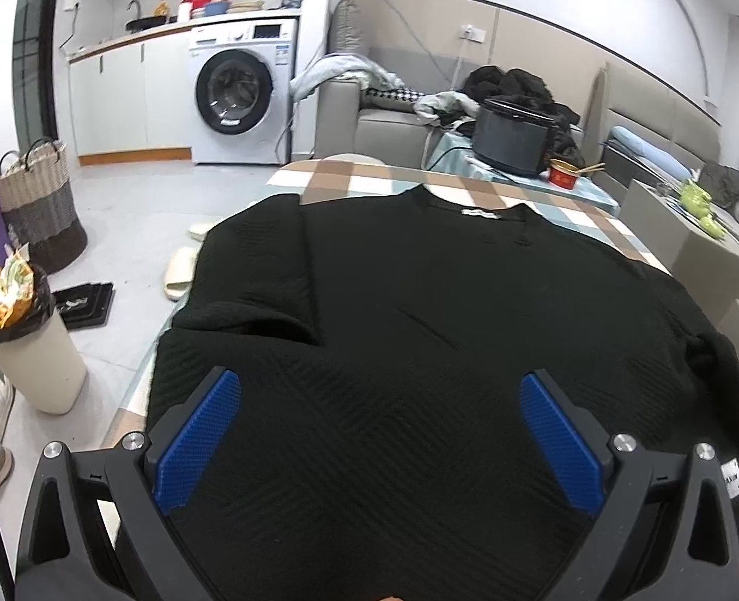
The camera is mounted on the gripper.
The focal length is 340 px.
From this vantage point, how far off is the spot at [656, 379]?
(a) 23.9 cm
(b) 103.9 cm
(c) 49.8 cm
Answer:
a
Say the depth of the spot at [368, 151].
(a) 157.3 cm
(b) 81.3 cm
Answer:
a
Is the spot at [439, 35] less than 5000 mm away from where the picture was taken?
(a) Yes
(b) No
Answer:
a
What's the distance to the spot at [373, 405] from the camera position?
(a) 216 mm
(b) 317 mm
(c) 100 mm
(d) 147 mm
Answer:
a
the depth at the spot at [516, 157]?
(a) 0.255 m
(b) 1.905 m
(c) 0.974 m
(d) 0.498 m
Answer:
c
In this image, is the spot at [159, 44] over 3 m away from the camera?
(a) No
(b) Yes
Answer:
a
